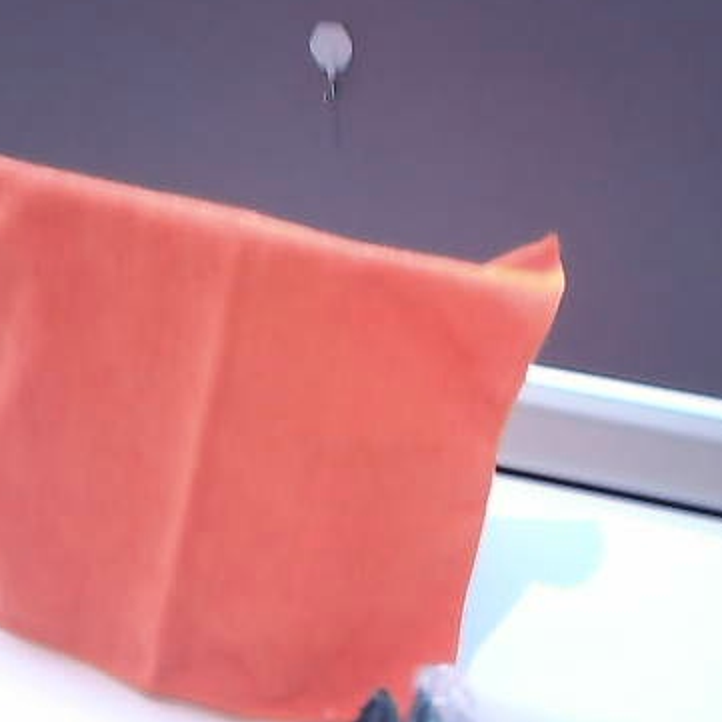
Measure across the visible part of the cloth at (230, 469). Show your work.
Real size ≈ 24.1 cm
Endpoints: (197, 703), (267, 218)
Size in pixels = √((267 − 197)² + (703 − 218)²) = 490 px
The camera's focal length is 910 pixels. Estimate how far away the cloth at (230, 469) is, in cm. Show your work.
Depth = focal length × real size ÷ size in pixels = 910 × 24.1 ÷ 490 = 44.8 cm
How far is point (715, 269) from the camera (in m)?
0.672
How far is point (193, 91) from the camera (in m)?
0.684
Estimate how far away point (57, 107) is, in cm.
71.2
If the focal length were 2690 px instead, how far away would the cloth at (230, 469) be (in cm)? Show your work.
Depth = focal length × real size ÷ size in pixels = 2690 × 24.1 ÷ 490 = 132.3 cm
